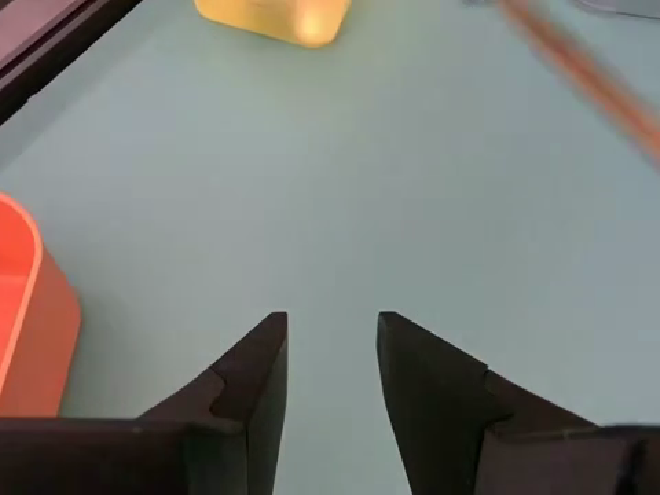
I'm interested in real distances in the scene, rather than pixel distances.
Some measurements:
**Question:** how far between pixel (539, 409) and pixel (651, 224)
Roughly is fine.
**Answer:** That's roughly 30 centimetres.

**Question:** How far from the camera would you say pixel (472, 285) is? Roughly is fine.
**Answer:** 27 centimetres.

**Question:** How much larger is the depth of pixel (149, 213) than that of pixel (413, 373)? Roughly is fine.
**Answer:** 18 centimetres.

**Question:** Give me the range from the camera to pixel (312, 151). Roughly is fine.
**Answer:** The depth is 29 centimetres.

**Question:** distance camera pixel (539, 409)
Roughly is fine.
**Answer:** Approximately 6 centimetres.

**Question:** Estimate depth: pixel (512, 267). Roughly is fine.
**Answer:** It's roughly 28 centimetres from the lens.

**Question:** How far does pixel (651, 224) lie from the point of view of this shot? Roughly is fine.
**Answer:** I'd estimate 30 centimetres.

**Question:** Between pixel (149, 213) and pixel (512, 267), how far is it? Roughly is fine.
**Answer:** Around 22 centimetres, point to point.

